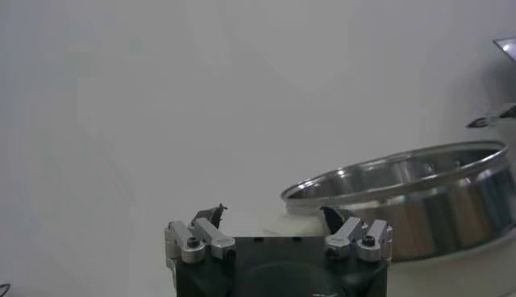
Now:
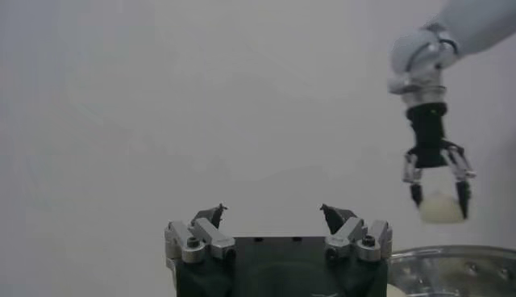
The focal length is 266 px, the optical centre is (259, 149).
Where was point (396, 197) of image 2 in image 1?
[369, 124]
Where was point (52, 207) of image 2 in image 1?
[19, 139]
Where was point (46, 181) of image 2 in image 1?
[8, 111]
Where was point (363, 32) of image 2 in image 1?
out of view
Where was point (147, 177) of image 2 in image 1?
[121, 107]
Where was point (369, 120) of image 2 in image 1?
[346, 49]
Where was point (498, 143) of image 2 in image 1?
[464, 74]
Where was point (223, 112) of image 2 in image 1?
[198, 38]
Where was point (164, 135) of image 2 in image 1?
[136, 62]
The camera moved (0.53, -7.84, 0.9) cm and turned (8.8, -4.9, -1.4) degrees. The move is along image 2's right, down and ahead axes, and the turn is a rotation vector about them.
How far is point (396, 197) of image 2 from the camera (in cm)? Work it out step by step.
In image 1: (369, 124)
Lens distortion: small
With the camera's turn undone = (369, 124) rotated by (-8.8, 4.9, 1.4) degrees = (397, 168)
Disparity in y = 168 - 197 = -29 px
Pixels from centre = 168 - 149 = 19 px
Depth = (focal length × move down - pixels from centre × move ahead) / disparity = (266 × (-7.84) - 19 × 0.9) / (-29) = (-2085.44 - 17.1) / (-29) = -2102.54 / (-29) = 72.5 cm
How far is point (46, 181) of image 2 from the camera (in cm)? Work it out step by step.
In image 1: (8, 111)
Lens distortion: small
With the camera's turn undone = (8, 111) rotated by (-8.8, 4.9, 1.4) degrees = (51, 148)
Disparity in y = 148 - 181 = -33 px
Pixels from centre = 148 - 149 = -1 px
Depth = (focal length × move down - pixels from centre × move ahead) / disparity = (266 × (-7.84) - (-1) × 0.9) / (-33) = (-2085.44 - (-0.9)) / (-33) = -2084.54 / (-33) = 63.2 cm
